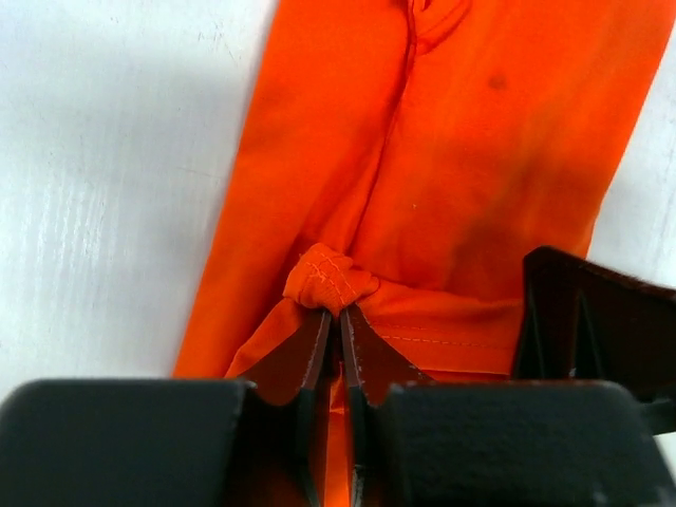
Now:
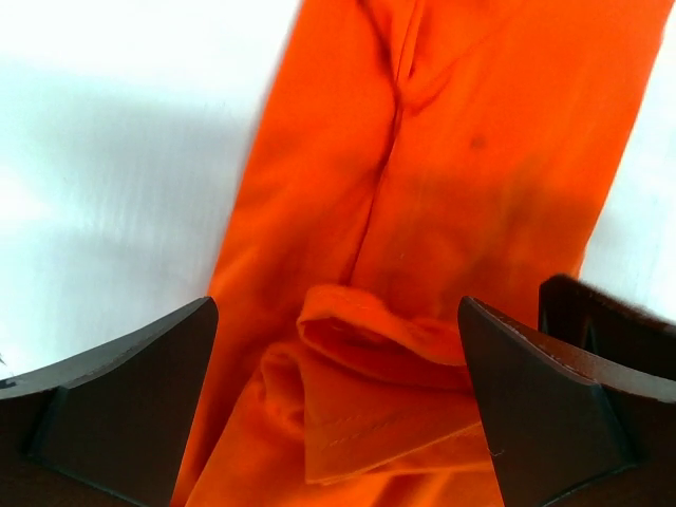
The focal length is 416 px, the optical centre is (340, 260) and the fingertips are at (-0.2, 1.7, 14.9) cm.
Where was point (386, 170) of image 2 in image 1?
[397, 112]
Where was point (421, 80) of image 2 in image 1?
[438, 10]
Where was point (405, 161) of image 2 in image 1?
[418, 102]
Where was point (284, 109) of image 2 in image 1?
[287, 47]
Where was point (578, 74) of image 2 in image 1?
[604, 6]
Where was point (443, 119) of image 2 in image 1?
[460, 56]
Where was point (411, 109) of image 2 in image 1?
[425, 44]
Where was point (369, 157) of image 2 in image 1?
[379, 99]
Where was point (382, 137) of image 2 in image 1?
[394, 76]
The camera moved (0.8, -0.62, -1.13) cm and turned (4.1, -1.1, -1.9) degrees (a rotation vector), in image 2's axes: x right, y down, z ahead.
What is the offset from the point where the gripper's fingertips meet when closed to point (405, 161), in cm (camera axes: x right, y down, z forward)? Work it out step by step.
Same point in image 1: (418, 102)
Lens distortion: small
Without the rotation = (418, 102) rotated by (-4.1, 1.1, 1.9) degrees = (429, 137)
Parallax in x = 429 - 405 = 24 px
Pixels from centre = 429 - 340 = 89 px
Depth = (focal length * move right - pixels from centre * move ahead) / parallax = (416 * 0.8 - 89 * (-1.13)) / 24 = (332.8 - (-100.57)) / 24 = 433.37 / 24 = 18.1 cm
Right of the camera = (x - centre x) * depth / focal length = (405 - 340) * 18.1 / 416 = 2.8 cm
Down from the camera = (y - centre y) * depth / focal length = (161 - 260) * 18.1 / 416 = -4.3 cm
Offset = (right, down, depth) - fingertips = (2.8, -4.3, 18.1) - (-0.2, 1.7, 14.9) = (3.0, -6.0, 3.2) cm
Between the fingers? no
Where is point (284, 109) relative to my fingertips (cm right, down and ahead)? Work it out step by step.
Same point in image 1: (287, 47)
Lens distortion: small
Without the rotation = (287, 47) rotated by (-4.1, 1.1, 1.9) degrees = (303, 82)
Parallax in y = 82 - 109 = -27 px
Pixels from centre = 82 - 260 = -178 px
Depth = (focal length * move down - pixels from centre * move ahead) / parallax = (416 * (-0.62) - (-178) * (-1.13)) / (-27) = (-257.92 - 201.14) / (-27) = -459.06 / (-27) = 17.0 cm
Right of the camera = (x - centre x) * depth / focal length = (284 - 340) * 17.0 / 416 = -2.3 cm
Down from the camera = (y - centre y) * depth / focal length = (109 - 260) * 17.0 / 416 = -6.2 cm
Offset = (right, down, depth) - fingertips = (-2.3, -6.2, 17.0) - (-0.2, 1.7, 14.9) = (-2.1, -7.9, 2.1) cm
Between the fingers? no
